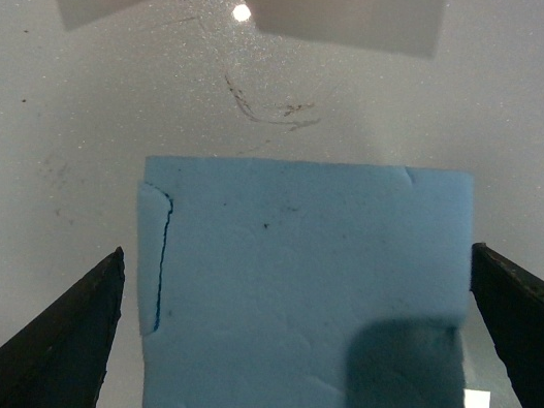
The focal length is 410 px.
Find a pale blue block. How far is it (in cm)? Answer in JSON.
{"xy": [306, 264], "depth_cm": 7.3}
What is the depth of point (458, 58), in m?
0.135
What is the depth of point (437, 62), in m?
0.136
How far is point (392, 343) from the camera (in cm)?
7.0
